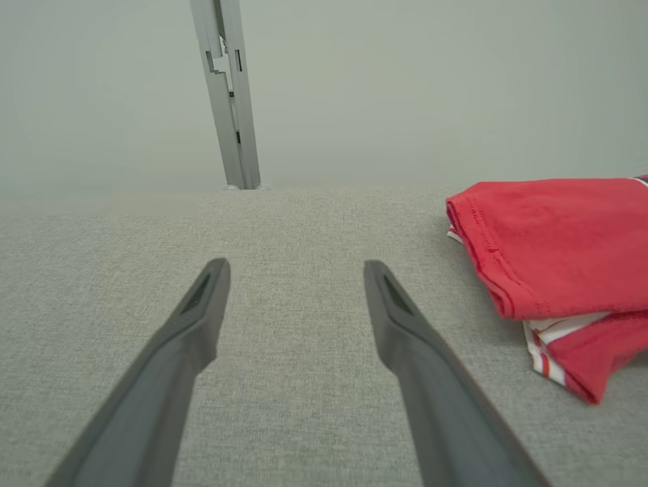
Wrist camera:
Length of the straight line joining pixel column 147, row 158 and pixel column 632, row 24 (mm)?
926 millimeters
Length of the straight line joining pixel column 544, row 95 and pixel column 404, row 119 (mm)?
250 millimeters
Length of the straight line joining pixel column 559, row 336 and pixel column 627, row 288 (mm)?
45 millimeters
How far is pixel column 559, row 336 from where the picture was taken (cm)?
20.9 centimeters
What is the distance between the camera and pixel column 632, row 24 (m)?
0.595 meters
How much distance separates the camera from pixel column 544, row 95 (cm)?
65.6 centimeters
